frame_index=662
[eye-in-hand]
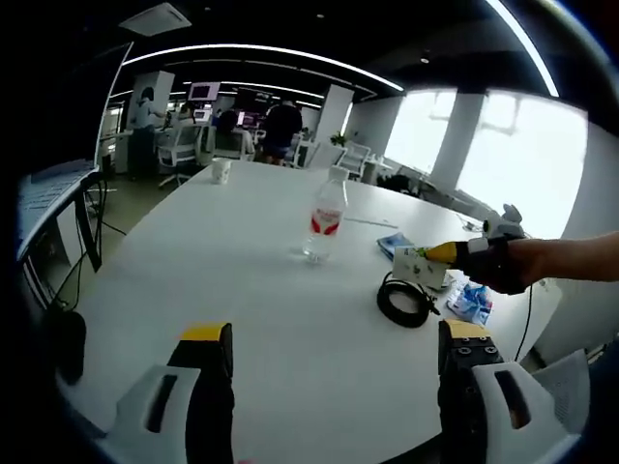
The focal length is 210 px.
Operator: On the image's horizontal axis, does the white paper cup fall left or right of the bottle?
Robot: left
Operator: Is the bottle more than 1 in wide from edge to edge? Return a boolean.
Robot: True
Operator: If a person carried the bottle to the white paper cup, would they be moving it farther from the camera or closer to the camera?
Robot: farther
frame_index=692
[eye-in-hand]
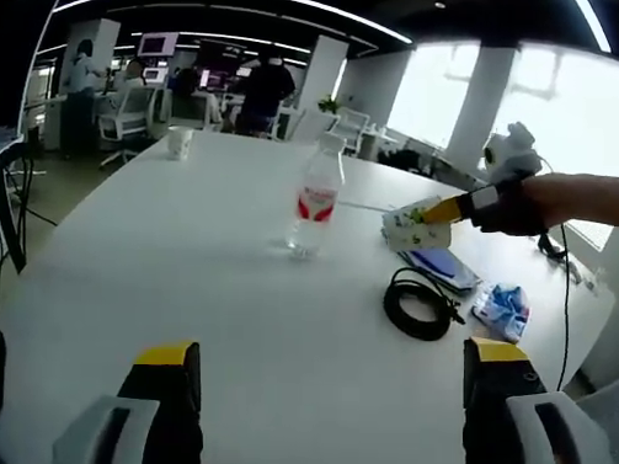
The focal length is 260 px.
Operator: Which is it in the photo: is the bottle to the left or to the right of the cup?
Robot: right
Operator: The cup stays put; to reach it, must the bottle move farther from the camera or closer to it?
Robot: farther
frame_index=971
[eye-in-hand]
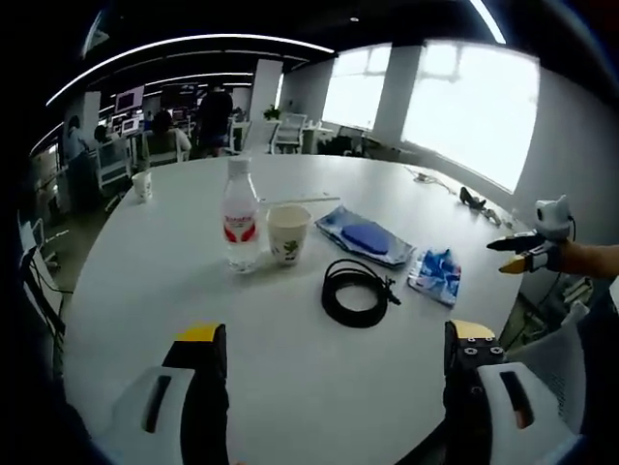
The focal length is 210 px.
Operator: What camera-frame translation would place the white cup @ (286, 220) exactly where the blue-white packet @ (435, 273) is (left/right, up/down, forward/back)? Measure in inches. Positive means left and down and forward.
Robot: (-10.8, 3.8, 0.6)
